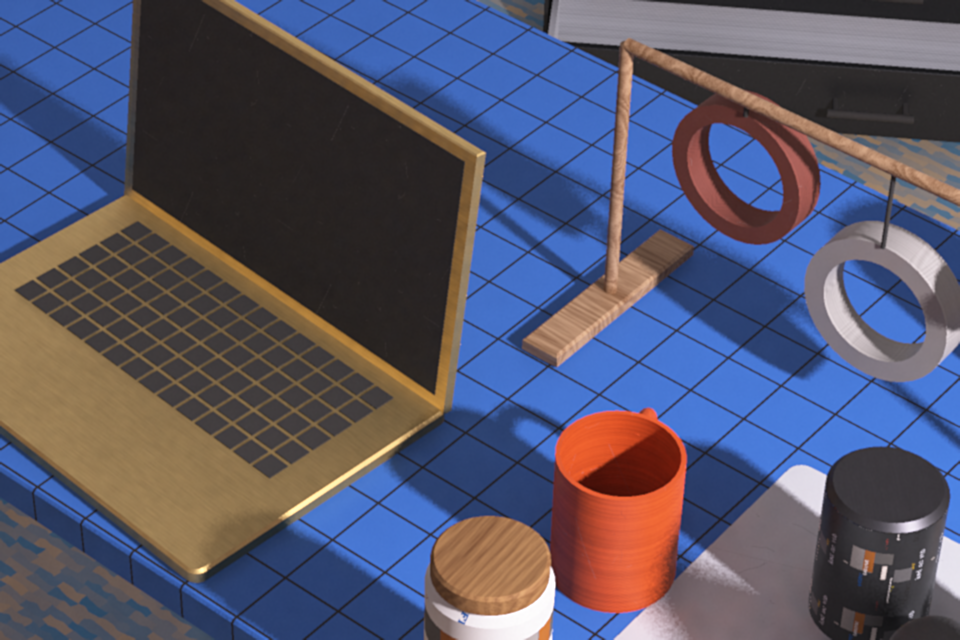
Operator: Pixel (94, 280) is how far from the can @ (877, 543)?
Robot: around 61cm
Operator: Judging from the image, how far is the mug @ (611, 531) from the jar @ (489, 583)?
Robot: around 14cm
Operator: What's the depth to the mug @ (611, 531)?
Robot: around 163cm
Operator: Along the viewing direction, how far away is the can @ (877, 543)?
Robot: around 159cm
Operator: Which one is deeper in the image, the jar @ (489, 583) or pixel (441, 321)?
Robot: pixel (441, 321)
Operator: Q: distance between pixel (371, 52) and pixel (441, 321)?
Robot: around 43cm
